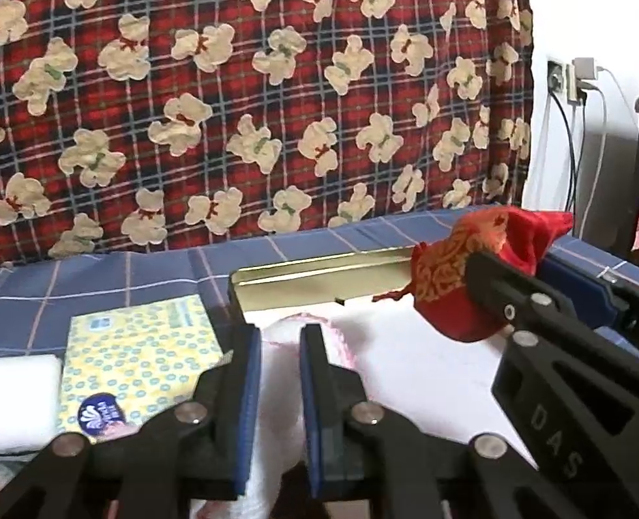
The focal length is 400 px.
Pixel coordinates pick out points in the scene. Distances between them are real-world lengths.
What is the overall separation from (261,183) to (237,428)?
0.451 m

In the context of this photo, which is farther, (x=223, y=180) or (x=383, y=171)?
(x=383, y=171)

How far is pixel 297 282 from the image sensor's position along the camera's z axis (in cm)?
32.5

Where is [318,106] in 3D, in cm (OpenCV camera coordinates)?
(0.1, -20.0, 49.6)

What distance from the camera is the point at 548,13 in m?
0.633

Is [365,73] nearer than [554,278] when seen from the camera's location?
No

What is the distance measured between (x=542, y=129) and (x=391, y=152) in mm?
419

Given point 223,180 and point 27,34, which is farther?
point 223,180

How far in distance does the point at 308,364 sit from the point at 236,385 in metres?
0.020

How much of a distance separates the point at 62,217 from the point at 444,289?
0.417 meters

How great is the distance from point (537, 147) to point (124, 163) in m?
0.770

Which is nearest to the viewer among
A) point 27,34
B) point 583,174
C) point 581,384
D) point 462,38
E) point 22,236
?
point 581,384

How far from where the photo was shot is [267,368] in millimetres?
114

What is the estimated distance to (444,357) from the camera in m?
0.278

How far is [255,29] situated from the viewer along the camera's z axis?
409mm

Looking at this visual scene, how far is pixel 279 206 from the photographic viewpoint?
528 mm

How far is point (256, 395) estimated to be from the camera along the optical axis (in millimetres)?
95

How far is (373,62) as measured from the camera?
0.501 metres

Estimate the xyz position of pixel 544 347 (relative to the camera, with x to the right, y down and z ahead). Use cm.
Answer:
(5.7, 2.3, 8.8)

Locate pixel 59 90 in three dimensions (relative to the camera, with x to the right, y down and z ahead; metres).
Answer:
(-0.273, -0.178, 0.328)

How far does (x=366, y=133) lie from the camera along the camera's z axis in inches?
21.25

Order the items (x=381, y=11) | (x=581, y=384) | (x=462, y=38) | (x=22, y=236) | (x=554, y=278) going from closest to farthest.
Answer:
(x=581, y=384), (x=554, y=278), (x=22, y=236), (x=381, y=11), (x=462, y=38)

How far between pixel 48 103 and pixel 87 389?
13.09 inches
